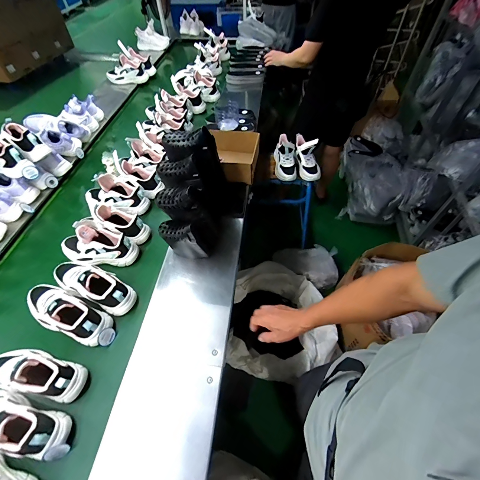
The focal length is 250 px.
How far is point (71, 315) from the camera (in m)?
0.63
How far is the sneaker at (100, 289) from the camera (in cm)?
73.1
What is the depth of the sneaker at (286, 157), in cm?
119.0
